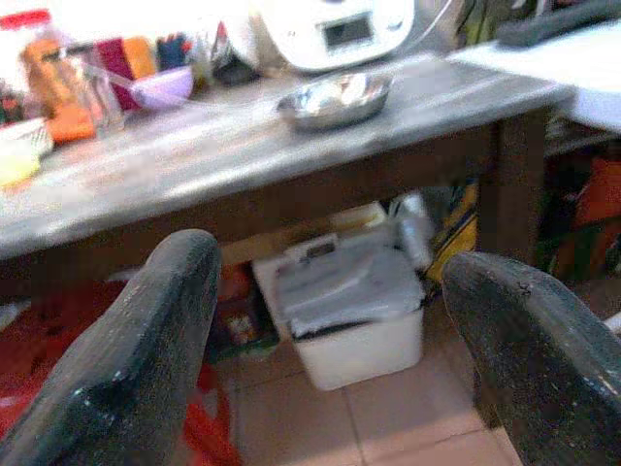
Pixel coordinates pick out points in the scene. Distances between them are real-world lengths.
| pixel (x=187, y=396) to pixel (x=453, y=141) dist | 45.8 centimeters |
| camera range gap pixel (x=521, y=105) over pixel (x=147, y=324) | 37.8 centimeters |
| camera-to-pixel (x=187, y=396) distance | 7.9 centimeters |
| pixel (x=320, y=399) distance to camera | 101.8 centimeters |
